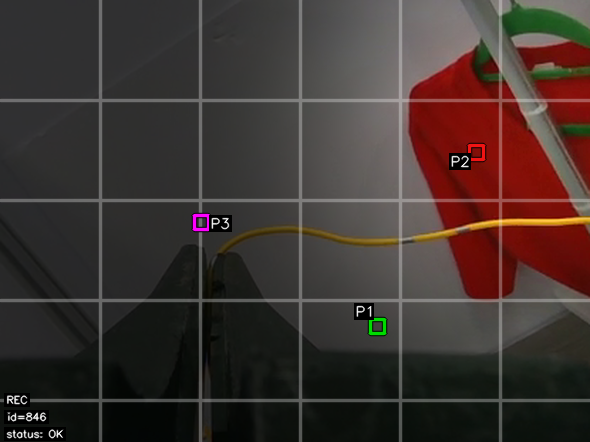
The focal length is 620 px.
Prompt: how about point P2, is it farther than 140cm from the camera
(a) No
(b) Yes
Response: (a) No

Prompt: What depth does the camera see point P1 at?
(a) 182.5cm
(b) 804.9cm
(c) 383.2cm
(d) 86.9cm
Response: (d) 86.9cm

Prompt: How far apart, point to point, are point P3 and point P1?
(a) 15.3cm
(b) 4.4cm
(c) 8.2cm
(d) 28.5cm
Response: (d) 28.5cm

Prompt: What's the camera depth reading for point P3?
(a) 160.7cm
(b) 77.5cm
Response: (b) 77.5cm

